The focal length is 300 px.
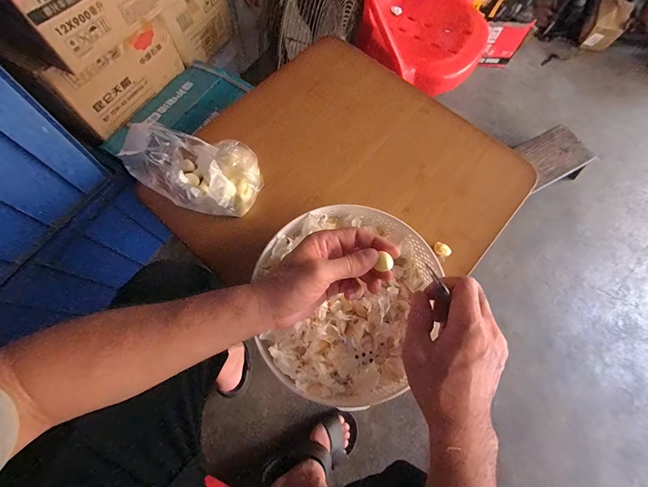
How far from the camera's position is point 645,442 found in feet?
2.502

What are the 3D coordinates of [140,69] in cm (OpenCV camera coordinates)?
(-38.8, -36.6, 63.6)

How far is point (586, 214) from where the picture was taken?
1.006 m

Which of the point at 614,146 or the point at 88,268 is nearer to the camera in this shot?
the point at 88,268

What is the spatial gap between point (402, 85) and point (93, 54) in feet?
1.745

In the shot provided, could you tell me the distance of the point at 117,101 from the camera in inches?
24.94

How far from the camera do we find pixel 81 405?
0.278 m

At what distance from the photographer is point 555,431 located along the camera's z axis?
2.515ft

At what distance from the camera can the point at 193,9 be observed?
70.3 centimetres

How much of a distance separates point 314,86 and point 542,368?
0.910 meters

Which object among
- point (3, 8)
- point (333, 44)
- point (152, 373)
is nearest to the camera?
point (152, 373)

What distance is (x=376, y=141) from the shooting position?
1.664ft

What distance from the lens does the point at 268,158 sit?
492 mm

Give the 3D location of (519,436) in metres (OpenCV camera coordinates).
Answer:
(0.495, 0.488, 0.763)

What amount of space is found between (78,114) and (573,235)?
1.353 meters

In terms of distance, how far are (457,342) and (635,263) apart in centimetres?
111.7

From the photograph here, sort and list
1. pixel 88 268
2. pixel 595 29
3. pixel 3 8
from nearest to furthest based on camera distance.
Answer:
pixel 3 8 → pixel 88 268 → pixel 595 29

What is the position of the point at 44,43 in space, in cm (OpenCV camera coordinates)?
(-42.2, -30.2, 45.6)

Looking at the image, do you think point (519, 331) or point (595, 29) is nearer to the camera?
point (519, 331)

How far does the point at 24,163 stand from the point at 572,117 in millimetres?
1630

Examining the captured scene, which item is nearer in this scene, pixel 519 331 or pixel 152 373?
pixel 152 373

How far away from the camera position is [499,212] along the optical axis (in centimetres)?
45.8

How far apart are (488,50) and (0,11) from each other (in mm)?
1380
